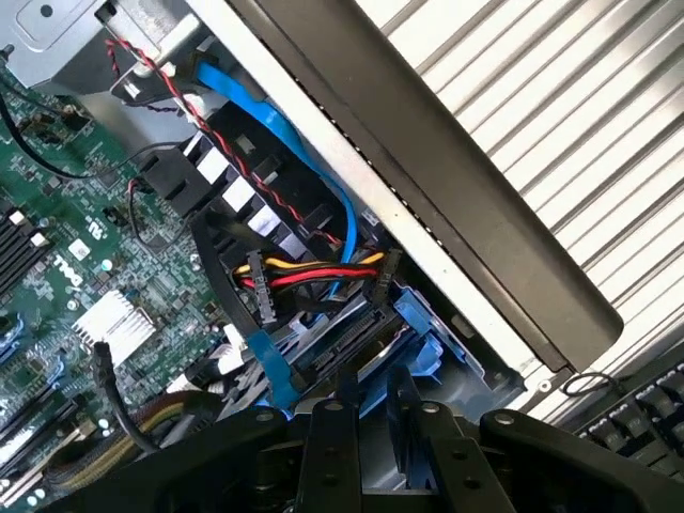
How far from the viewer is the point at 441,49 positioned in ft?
1.05

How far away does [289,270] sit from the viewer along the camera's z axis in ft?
0.46

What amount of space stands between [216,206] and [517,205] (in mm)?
156

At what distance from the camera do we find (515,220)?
159mm

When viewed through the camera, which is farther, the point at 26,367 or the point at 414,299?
the point at 26,367

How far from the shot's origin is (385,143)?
0.15m

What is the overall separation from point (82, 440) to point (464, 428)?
277 mm

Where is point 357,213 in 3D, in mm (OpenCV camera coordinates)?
(8, -23, 202)

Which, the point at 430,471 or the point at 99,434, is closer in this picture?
the point at 430,471

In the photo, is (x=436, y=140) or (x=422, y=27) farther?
(x=422, y=27)

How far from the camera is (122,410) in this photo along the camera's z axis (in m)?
0.24

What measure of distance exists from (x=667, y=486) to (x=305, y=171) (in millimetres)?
190

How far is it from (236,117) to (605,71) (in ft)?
0.93

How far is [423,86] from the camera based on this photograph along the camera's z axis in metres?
0.16

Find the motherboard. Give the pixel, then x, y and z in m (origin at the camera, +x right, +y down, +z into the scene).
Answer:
[96, 267], at (-0.185, 0.005, 0.315)

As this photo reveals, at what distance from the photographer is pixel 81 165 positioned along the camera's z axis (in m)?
0.31

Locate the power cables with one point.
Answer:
[310,280]

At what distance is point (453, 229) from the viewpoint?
6.29 inches

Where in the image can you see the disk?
[431, 341]

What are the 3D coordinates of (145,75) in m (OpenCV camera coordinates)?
(-0.076, -0.072, 0.161)
